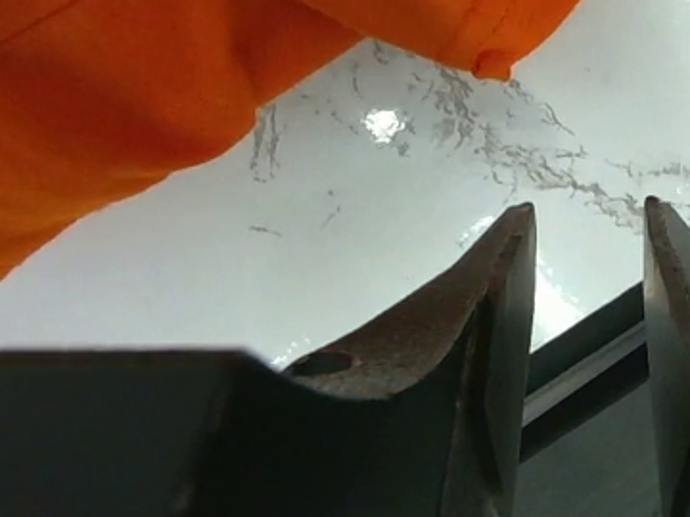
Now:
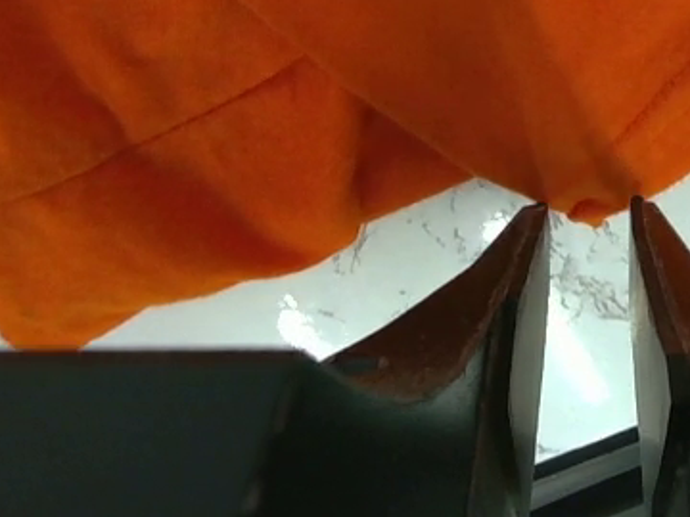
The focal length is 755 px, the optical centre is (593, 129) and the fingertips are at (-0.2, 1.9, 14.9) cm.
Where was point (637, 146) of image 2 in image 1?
out of view
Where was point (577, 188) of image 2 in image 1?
[472, 36]
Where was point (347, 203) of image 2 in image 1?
[237, 84]
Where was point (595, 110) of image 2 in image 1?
out of view
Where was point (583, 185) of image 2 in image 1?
[477, 31]
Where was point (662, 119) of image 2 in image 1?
out of view
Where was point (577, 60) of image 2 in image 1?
out of view
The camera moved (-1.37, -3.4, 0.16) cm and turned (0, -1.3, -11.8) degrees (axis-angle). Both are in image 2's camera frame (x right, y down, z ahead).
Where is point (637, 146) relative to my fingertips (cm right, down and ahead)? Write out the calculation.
Same point in image 1: out of view, so can't triangulate
Depth by eye ≈ 14.7 cm
Right of the camera = (x - centre x) × depth / focal length = (637 - 593) × 14.7 / 755 = 0.9 cm
Down from the camera = (y - centre y) × depth / focal length = (146 - 129) × 14.7 / 755 = 0.3 cm
Offset = (right, down, depth) - fingertips = (0.9, 0.3, 14.7) - (-0.2, 1.9, 14.9) = (1.1, -1.6, -0.2) cm
Is that point where the fingertips would close? maybe
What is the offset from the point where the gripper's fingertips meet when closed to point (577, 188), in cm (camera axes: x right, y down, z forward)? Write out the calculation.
Same point in image 1: (472, 36)
Lens distortion: small
With the camera's turn undone = (472, 36) rotated by (0, 1.3, 11.8) degrees = (511, 15)
Disparity in y = 15 - 188 = -173 px
Pixels from centre = 15 - 129 = -114 px
Depth = (focal length × move down - pixels from centre × move ahead) / disparity = (755 × (-3.4) - (-114) × 0.16) / (-173) = (-2567 - (-18.24)) / (-173) = -2548.76 / (-173) = 14.7 cm
Right of the camera = (x - centre x) × depth / focal length = (577 - 593) × 14.7 / 755 = -0.3 cm
Down from the camera = (y - centre y) × depth / focal length = (188 - 129) × 14.7 / 755 = 1.1 cm
Offset = (right, down, depth) - fingertips = (-0.3, 1.1, 14.7) - (-0.2, 1.9, 14.9) = (-0.1, -0.8, -0.2) cm
Is that point where the fingertips would close? yes
